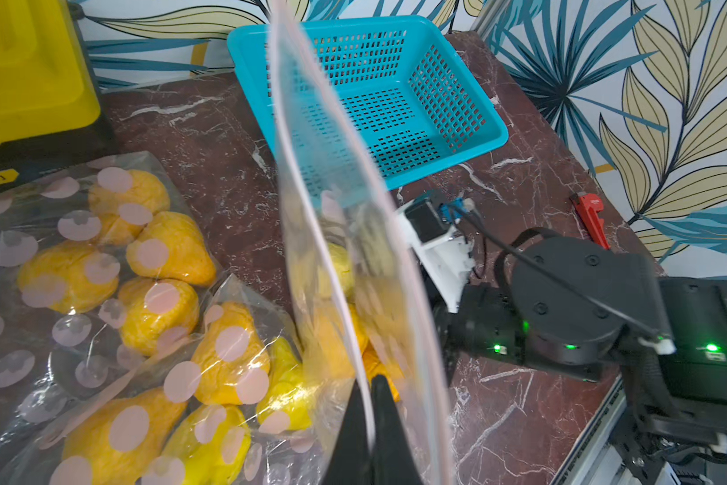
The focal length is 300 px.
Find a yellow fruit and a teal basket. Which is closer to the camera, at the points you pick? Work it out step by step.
Yellow fruit: at (111, 439), depth: about 21.4 cm
Teal basket: at (422, 112), depth: about 57.0 cm
Compare the depths: 21.4 < 57.0
Closer: yellow fruit
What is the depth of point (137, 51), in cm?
40.6
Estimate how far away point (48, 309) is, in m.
0.245
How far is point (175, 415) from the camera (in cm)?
23.2
